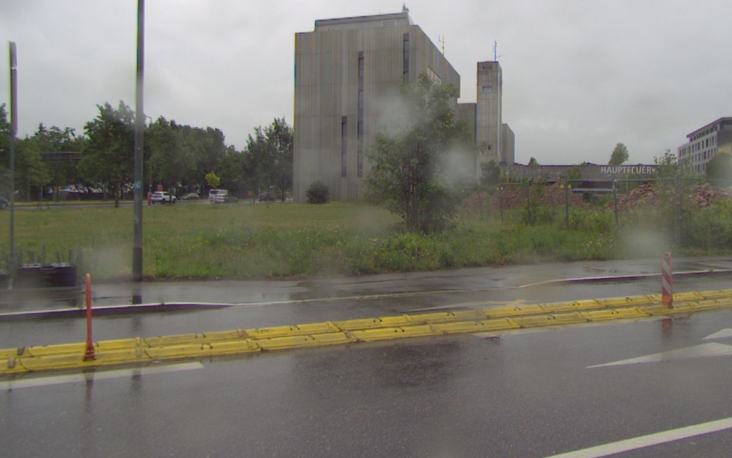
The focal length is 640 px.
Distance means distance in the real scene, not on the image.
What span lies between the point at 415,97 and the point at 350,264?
9531 mm

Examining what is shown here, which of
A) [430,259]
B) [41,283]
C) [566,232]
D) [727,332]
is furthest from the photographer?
[566,232]

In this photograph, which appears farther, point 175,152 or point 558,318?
point 175,152

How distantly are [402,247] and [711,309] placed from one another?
6.69m

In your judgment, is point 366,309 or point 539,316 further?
point 366,309

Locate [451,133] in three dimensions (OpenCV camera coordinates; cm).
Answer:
(281, -300, 2092)

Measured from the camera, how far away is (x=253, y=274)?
38.2 feet

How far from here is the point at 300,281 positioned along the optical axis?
12.2 meters

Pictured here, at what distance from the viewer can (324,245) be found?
1414 centimetres

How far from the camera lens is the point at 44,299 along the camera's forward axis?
9.47 metres

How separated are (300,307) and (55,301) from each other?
14.9ft

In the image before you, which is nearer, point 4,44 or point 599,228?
point 4,44

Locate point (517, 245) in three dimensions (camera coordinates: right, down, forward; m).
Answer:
(3.51, 0.36, 15.01)

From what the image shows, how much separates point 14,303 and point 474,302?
6.61 meters

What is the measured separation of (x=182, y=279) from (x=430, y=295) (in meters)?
5.18

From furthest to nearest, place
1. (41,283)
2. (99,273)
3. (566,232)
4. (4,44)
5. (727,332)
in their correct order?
(566,232) → (99,273) → (41,283) → (4,44) → (727,332)

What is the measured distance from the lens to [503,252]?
14293 mm

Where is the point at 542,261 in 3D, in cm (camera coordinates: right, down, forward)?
(378, 66, 1377)

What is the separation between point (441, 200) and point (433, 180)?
161cm

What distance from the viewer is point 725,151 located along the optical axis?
74.3 metres

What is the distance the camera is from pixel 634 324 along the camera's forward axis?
8.78m

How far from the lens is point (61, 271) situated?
9.75 metres

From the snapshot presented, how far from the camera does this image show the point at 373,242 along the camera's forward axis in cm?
1373
